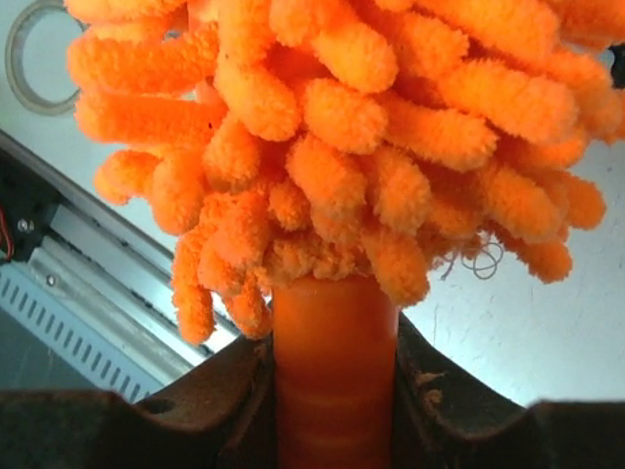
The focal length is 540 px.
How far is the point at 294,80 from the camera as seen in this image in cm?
8.3

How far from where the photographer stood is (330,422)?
0.104 metres

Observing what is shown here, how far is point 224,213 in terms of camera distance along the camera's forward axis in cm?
9.0

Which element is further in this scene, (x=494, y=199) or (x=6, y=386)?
(x=6, y=386)

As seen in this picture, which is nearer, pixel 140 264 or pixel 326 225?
pixel 326 225

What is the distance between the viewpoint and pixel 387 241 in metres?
0.087

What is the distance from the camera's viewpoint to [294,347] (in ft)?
0.339

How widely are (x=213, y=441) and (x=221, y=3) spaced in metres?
0.062

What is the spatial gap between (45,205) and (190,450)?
0.440 m

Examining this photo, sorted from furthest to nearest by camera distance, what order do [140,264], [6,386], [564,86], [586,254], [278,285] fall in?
1. [6,386]
2. [140,264]
3. [586,254]
4. [278,285]
5. [564,86]

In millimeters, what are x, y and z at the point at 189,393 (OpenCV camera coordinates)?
(-20, 25, 86)

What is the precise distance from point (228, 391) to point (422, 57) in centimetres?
6.1

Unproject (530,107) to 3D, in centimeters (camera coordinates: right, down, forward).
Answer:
(3.2, -1.8, 7.7)

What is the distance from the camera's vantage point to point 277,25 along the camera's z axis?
0.250 feet

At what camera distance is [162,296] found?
422 mm

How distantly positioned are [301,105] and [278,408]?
6.2cm

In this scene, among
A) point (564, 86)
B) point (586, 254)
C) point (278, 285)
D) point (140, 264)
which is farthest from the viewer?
point (140, 264)

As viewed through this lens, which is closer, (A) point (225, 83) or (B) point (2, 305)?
(A) point (225, 83)

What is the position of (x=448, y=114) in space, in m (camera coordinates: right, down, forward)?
(0.021, -0.019, 0.083)

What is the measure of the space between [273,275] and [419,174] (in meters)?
0.032

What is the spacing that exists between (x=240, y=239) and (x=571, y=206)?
6.0cm

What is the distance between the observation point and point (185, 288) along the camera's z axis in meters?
0.100

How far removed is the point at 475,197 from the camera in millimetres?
89
